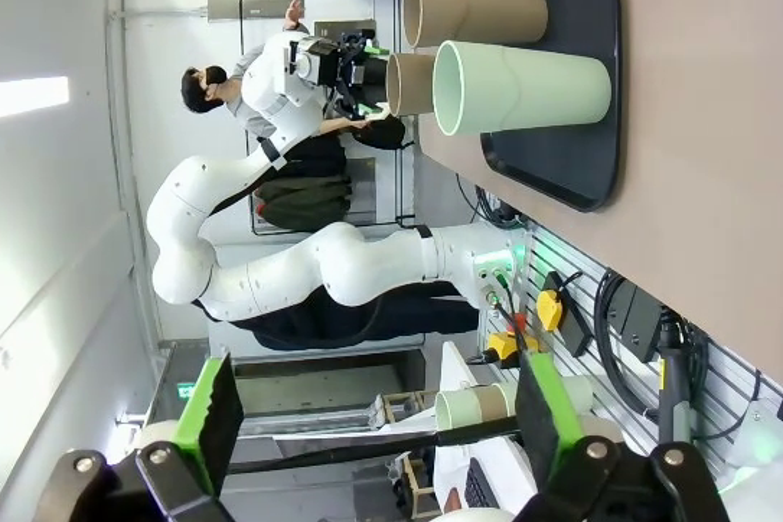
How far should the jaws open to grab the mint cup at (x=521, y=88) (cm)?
7.2 centimetres
